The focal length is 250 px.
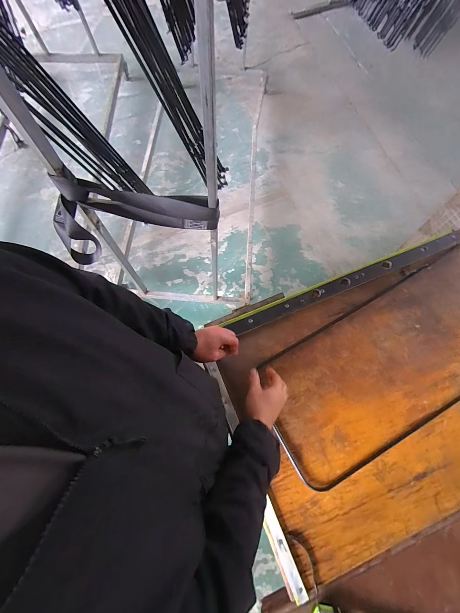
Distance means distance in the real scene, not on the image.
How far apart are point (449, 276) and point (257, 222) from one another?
1175 millimetres

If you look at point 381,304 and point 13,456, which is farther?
point 381,304

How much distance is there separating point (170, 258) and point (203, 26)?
1.36 m

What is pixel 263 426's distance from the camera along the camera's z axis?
50.1 centimetres

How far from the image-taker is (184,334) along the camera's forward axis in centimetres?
54.7

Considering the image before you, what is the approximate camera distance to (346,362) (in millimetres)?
709

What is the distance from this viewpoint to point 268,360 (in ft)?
2.33

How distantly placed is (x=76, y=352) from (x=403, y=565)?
826mm

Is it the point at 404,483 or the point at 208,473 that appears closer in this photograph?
the point at 208,473

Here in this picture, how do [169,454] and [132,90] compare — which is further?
[132,90]

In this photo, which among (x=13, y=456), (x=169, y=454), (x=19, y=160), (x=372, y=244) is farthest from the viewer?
(x=19, y=160)

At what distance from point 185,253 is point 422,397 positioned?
1.40 meters

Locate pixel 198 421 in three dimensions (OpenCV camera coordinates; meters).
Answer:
(-0.046, 0.172, 0.376)

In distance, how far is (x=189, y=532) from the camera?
10.34 inches

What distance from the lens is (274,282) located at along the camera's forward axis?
159.0cm

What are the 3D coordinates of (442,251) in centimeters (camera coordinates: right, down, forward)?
(67.4, -17.5, 80.1)

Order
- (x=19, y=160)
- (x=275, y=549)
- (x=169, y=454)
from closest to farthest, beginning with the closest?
(x=169, y=454), (x=275, y=549), (x=19, y=160)

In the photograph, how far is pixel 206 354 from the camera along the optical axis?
582 mm

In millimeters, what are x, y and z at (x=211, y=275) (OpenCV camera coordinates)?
(-116, -196, 1609)

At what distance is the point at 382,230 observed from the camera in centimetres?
168.7

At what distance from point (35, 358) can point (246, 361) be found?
55.0 centimetres

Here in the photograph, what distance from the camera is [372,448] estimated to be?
2.109ft

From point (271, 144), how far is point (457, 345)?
182.9 centimetres
